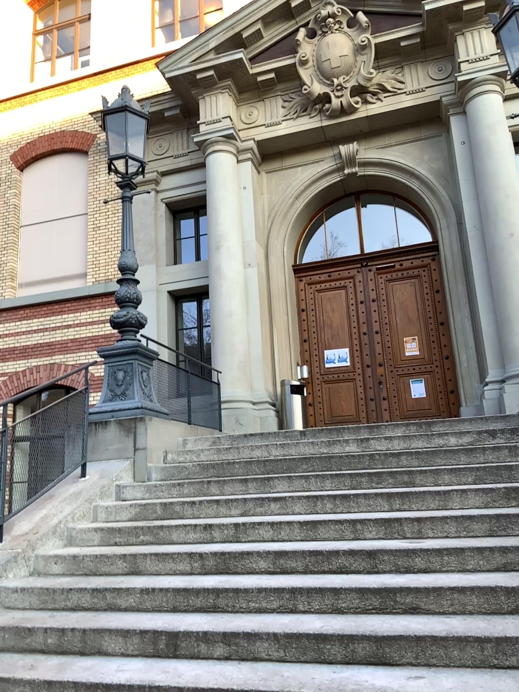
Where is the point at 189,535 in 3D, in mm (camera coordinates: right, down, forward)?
(-464, 1321, 3861)

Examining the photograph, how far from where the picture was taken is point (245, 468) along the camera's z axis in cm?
489

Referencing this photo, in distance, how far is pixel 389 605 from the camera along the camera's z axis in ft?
9.31

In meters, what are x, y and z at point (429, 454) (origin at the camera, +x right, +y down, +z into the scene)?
(1.34, 0.90, 4.49)

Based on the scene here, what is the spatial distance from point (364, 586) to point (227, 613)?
28.6 inches

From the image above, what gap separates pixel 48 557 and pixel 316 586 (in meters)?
1.88

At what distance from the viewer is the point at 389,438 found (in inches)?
194

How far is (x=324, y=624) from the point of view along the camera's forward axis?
2.67m

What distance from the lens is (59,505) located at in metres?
4.32

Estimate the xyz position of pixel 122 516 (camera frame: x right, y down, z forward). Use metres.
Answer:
(-1.02, 1.33, 4.30)

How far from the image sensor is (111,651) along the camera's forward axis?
2.82 meters

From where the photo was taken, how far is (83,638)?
294 centimetres

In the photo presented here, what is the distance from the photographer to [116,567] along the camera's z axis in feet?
11.8

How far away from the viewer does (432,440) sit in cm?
470

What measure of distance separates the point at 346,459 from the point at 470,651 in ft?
7.47

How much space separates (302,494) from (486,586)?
1615 mm
